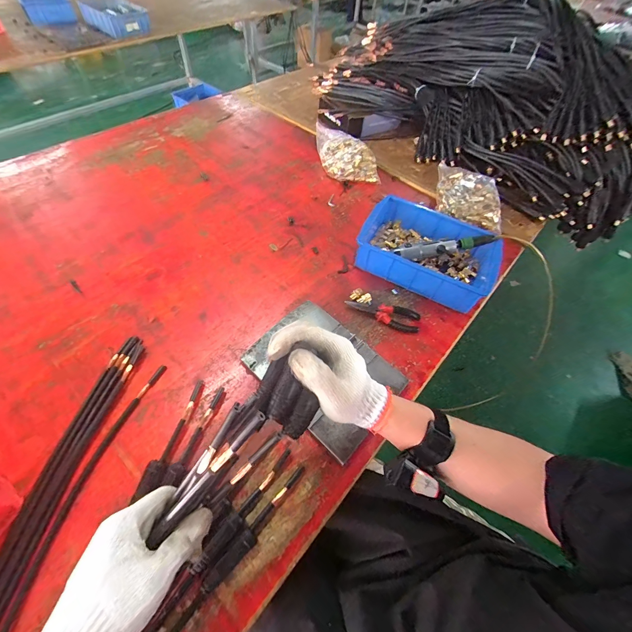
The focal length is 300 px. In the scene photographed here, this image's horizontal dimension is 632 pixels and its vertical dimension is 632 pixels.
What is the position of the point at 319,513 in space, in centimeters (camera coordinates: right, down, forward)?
(0.5, 28.8, 44.3)

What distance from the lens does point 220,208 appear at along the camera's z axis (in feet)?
2.609

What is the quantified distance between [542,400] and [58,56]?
2.506m

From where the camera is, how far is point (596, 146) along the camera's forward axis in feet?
2.734

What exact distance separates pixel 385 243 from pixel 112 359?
0.636 metres

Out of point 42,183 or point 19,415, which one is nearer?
point 19,415

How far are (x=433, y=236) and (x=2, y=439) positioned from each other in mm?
920

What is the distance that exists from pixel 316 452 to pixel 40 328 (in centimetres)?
55.3

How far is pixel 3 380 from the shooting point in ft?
1.671

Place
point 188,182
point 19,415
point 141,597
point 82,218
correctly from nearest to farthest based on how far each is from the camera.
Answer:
point 141,597
point 19,415
point 82,218
point 188,182

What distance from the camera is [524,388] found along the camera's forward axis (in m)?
1.448

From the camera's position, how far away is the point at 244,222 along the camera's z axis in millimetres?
778

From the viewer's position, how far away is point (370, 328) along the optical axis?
24.97 inches

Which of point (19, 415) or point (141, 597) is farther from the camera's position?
point (19, 415)

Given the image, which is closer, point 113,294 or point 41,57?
point 113,294

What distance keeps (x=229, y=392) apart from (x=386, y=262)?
0.416 m

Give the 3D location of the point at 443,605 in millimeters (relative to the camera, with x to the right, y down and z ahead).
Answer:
(156, 352, 370)

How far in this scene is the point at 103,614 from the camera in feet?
0.740

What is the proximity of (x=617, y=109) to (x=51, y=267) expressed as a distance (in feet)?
4.401

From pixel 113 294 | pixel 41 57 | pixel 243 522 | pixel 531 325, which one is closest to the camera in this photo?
pixel 243 522

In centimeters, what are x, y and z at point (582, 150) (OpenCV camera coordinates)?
(74.2, -46.1, 84.8)

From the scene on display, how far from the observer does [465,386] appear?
55.92 inches

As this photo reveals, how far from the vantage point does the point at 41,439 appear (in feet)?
1.540
